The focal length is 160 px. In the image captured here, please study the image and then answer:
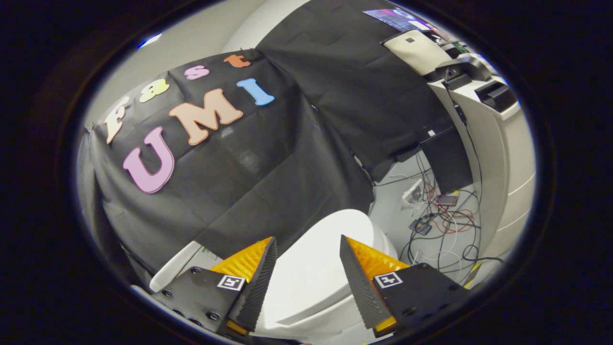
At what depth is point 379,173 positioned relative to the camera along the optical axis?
1.231 metres

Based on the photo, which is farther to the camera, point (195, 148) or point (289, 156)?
point (289, 156)

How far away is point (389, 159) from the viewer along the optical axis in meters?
1.175

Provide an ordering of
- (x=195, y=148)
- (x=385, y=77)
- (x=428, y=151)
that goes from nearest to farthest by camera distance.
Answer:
(x=428, y=151) → (x=195, y=148) → (x=385, y=77)

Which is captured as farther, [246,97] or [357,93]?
[357,93]

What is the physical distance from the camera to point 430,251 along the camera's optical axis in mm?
420

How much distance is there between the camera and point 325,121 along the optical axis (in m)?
1.089

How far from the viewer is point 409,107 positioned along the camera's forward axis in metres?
0.838

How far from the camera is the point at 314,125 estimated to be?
105.2 cm

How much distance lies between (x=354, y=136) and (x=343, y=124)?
13.5 cm

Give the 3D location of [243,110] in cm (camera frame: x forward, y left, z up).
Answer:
(77.0, 38.2, 45.1)

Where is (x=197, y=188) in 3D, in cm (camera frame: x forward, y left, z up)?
(58.7, 51.4, -4.8)

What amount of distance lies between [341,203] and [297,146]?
0.509 m

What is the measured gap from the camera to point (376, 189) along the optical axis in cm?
124.5

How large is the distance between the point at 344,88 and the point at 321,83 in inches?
7.19

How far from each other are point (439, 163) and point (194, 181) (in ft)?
3.596

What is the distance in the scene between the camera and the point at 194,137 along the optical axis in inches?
23.13

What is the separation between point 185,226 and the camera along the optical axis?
50.9cm

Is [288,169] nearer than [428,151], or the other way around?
[428,151]

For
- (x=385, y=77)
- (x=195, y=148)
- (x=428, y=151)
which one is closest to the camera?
(x=428, y=151)

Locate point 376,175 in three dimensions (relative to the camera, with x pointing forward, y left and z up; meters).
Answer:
(1.230, -0.560, 0.037)

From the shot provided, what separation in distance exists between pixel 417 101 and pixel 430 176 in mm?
614

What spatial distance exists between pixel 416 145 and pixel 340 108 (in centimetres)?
68.6
